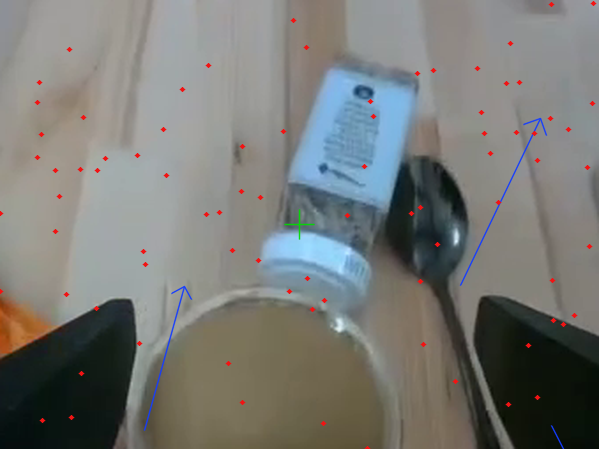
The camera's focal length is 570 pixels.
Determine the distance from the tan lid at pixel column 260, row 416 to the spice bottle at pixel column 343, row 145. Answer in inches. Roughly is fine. 5 in.
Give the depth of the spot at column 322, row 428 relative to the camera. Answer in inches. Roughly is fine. 5 in.
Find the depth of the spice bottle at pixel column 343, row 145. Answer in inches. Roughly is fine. 9 in.
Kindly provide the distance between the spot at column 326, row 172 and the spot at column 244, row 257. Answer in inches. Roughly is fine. 2 in.
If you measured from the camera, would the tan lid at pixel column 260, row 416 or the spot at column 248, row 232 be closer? The tan lid at pixel column 260, row 416.
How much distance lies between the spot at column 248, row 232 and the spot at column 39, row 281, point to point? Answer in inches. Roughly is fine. 4 in.
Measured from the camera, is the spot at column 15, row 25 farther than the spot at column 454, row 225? Yes.
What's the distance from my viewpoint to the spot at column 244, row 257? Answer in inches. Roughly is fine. 10 in.
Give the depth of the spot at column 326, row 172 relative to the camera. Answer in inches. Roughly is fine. 9 in.
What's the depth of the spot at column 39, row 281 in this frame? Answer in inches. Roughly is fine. 10 in.
